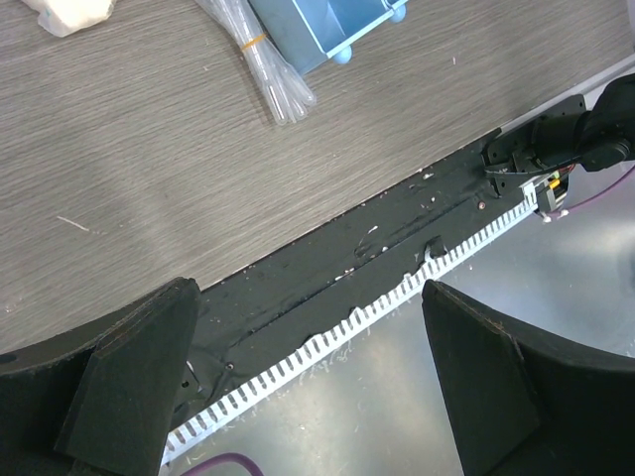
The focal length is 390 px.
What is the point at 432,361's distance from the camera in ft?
1.57

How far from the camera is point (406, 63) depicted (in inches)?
16.50

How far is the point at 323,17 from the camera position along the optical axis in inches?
14.52

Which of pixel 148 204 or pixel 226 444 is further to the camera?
pixel 226 444

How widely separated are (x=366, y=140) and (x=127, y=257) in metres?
0.26

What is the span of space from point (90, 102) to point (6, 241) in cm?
12.3

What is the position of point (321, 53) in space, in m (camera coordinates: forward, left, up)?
(0.303, -0.003, 0.146)

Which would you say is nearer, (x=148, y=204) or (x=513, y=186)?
(x=148, y=204)

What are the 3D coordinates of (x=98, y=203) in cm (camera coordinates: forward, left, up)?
(31.2, 17.7, 2.9)

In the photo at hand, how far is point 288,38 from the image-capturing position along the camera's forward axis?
1.078 feet

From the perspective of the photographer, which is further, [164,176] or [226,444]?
[226,444]

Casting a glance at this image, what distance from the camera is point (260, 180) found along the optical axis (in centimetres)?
36.6

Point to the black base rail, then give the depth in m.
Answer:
[377, 248], 0.429 m

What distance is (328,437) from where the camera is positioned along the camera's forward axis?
1.405ft

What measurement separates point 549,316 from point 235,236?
18.87 inches

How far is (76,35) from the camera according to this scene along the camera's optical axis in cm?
29.4

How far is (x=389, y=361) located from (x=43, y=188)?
0.38 metres

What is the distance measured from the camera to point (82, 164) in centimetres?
30.4
